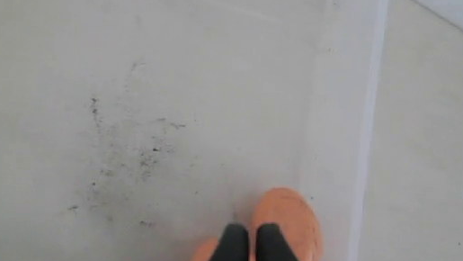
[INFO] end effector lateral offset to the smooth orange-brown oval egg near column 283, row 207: Right 0.6 in
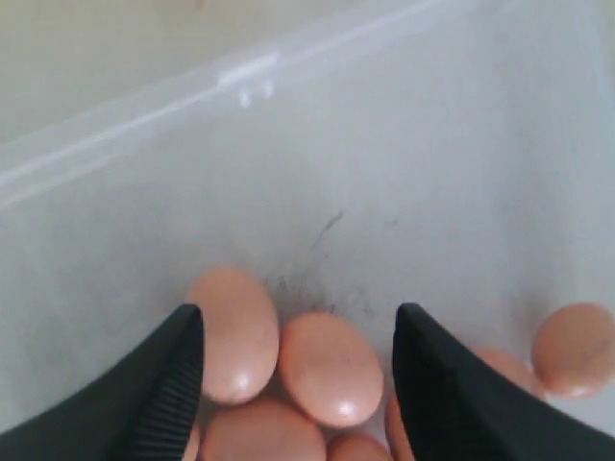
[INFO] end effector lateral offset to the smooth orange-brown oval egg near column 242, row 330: Left 1.0 in
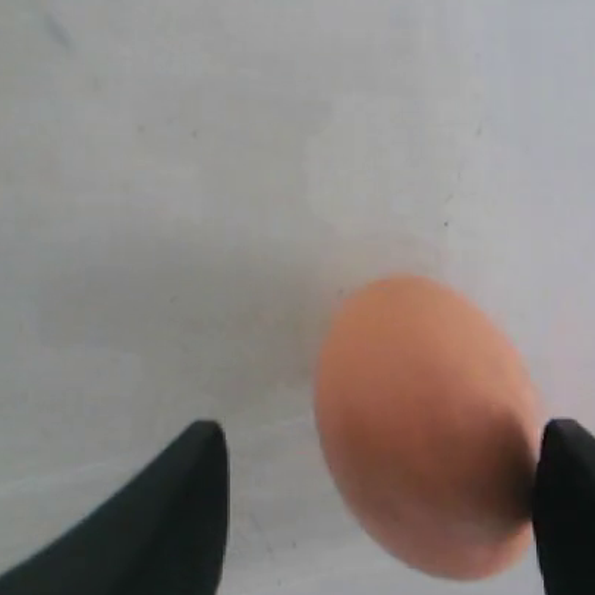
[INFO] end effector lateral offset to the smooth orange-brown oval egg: Right 0.3 in
